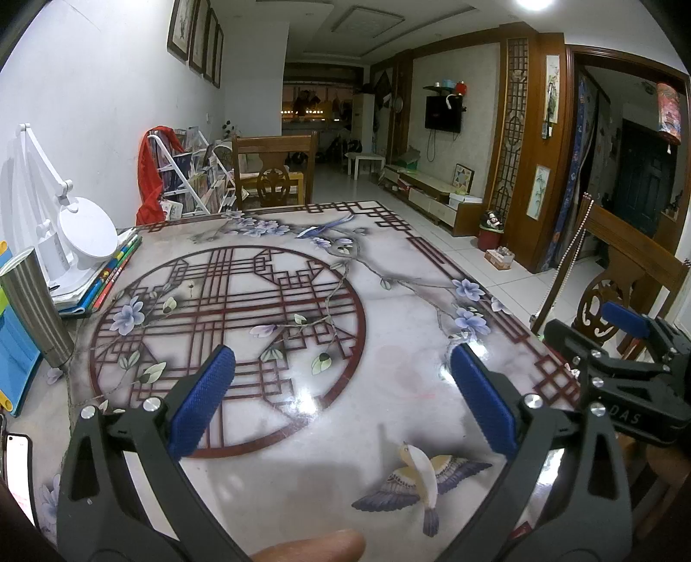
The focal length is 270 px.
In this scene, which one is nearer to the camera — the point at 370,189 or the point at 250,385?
the point at 250,385

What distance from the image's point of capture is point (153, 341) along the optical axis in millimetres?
283

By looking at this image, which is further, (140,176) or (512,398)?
(140,176)

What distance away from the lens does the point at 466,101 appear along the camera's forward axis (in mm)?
2363

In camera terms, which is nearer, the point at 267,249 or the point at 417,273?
the point at 417,273

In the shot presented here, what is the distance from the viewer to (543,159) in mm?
1656

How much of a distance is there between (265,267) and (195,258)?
0.527ft

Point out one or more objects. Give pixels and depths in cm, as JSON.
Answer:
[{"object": "glossy marble-patterned desk", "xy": [389, 389], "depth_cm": 26.0}]

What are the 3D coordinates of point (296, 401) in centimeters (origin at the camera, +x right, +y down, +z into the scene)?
(-4.7, 13.1, 24.2)

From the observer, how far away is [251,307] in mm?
364

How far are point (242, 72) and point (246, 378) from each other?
368.1 centimetres

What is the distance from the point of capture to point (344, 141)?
4.939 meters

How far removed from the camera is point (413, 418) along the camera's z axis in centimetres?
22.9

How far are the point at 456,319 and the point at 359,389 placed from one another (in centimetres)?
18.7

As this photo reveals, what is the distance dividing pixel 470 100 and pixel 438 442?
324.8cm

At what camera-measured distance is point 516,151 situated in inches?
74.35

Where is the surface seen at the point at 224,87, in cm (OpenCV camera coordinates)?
(-151.6, -234.3, 253.5)

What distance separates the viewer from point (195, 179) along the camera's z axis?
3.594 ft
